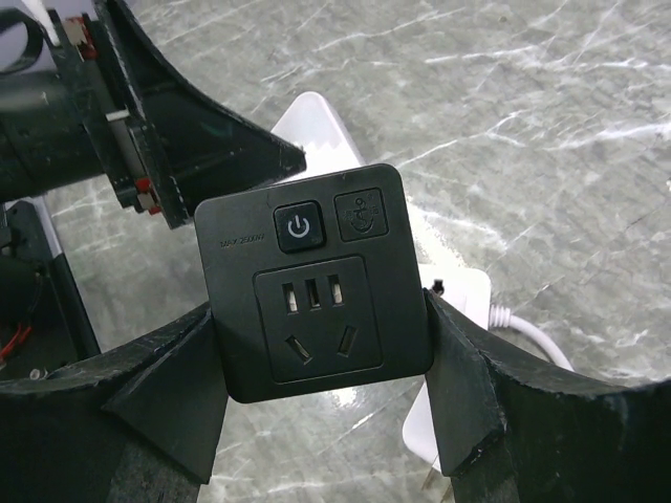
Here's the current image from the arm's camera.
Q: Pixel 283,274 or pixel 303,99: which one is nearer the camera?
A: It's pixel 283,274.
Q: What's the camera's distance to pixel 266,262?
A: Around 11.2 cm.
Q: Say whether pixel 483,56 sits closer to the lens than pixel 554,343 does.
A: Nope.
Q: Depth reading at pixel 208,92?
A: About 39.5 cm from the camera.
Q: Check whether the distance from the camera to pixel 493,398 is below 5 cm.
A: Nope.
Q: How much is the distance from pixel 208,92 to pixel 266,262?
A: 34.1 cm
